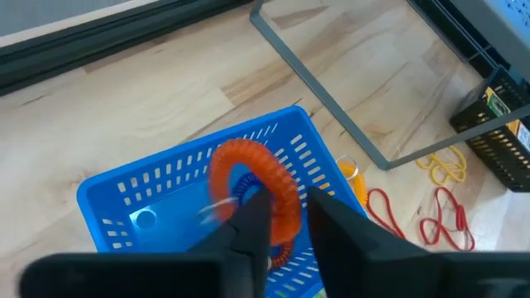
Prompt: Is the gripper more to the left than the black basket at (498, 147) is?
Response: yep

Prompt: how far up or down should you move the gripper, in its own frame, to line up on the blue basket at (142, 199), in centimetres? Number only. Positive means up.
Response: -3.9

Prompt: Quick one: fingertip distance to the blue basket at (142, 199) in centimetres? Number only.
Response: 12.2

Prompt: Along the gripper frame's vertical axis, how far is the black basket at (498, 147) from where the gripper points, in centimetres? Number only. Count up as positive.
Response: -5.5

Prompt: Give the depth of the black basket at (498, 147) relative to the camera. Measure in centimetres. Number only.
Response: 33.7

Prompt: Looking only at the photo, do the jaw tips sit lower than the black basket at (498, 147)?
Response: yep

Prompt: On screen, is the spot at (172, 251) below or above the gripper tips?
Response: below

